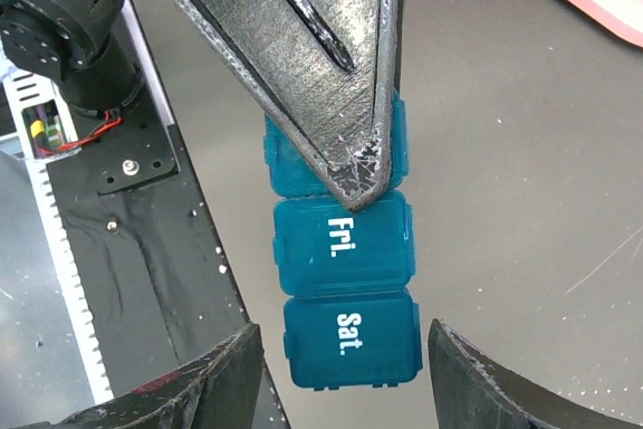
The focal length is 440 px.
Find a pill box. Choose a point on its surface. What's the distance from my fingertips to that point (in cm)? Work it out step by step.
Where the fingertips would meet: pixel (346, 331), depth ≈ 14.9 cm
Pill box: pixel (358, 340), depth ≈ 13.0 cm
Ahead = object depth - fingertip depth = 13.0 - 14.9 = -1.9 cm
Right of the fingertips ≈ 0.4 cm
Down from the fingertips ≈ 0.0 cm
Straight-line distance = √(ahead² + right² + down²) = √((-1.9)² + 0.4² + 0.0²) = 1.9 cm
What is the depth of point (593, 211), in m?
0.409
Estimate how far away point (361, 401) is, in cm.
35.4
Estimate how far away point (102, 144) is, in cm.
37.9
